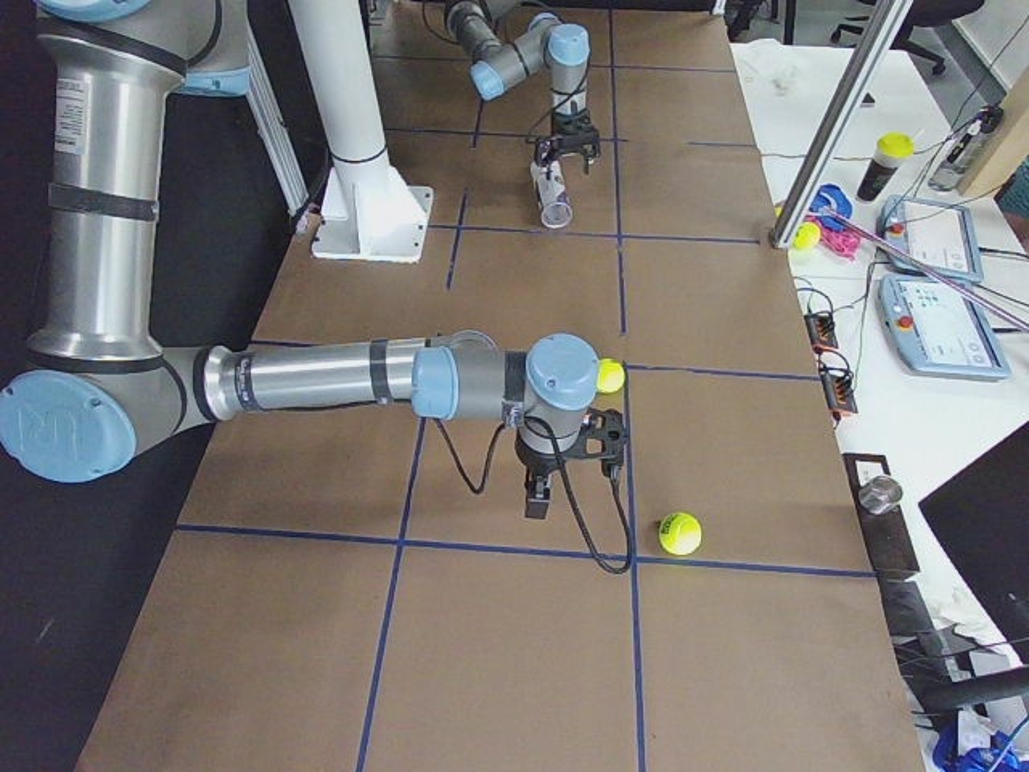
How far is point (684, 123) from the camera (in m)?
1.735
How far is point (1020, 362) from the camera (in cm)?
137.0
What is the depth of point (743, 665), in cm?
91.2
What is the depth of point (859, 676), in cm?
90.5
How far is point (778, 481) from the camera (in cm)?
108.7
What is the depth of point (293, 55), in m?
1.141
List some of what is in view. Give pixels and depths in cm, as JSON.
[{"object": "aluminium frame post", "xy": [846, 108], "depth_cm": 113.6}, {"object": "yellow lid dark bottle", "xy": [889, 151], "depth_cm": 156.8}, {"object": "blue plastic toy", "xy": [832, 198], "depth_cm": 168.4}, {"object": "pink plastic toy", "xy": [835, 238], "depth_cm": 157.3}, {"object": "black orange power strip", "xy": [840, 391], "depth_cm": 128.1}, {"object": "small metal cup", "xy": [880, 494], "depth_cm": 108.1}]
